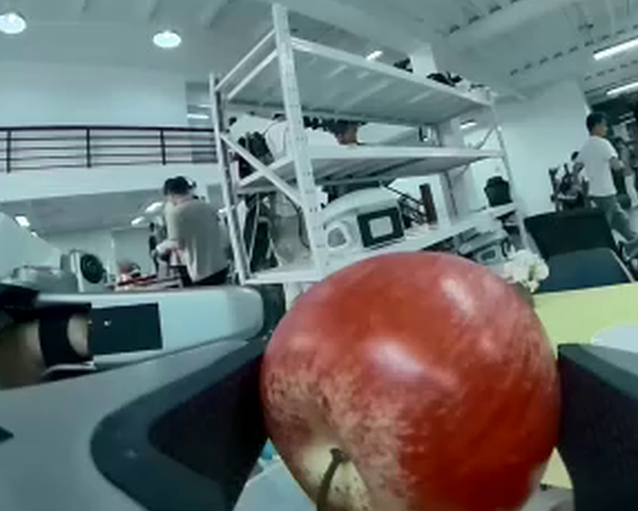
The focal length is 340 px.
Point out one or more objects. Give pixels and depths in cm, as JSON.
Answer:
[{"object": "plate", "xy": [623, 338], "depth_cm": 57.2}, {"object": "apple", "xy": [409, 398], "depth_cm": 6.2}]

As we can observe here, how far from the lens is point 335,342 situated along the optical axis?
7.2 cm

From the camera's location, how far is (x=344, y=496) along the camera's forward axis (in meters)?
0.075

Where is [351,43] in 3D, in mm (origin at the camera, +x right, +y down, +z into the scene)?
(281, -2415, 3375)

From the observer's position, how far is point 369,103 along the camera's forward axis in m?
1.954

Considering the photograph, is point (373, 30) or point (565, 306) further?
point (373, 30)

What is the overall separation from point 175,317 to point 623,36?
585.8 cm

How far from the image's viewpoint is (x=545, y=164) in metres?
4.534

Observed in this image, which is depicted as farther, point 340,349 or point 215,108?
point 215,108

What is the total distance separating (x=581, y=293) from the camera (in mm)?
910

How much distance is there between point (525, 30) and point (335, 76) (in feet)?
10.447

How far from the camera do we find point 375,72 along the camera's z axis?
1.456 meters

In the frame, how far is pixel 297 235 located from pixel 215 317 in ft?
6.147

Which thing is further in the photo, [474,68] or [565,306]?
[474,68]

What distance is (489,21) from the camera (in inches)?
99.30

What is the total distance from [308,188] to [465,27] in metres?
3.053

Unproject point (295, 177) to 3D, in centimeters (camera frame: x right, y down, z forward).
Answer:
(-12.6, -38.9, 169.1)

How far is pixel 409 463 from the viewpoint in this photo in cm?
6.2
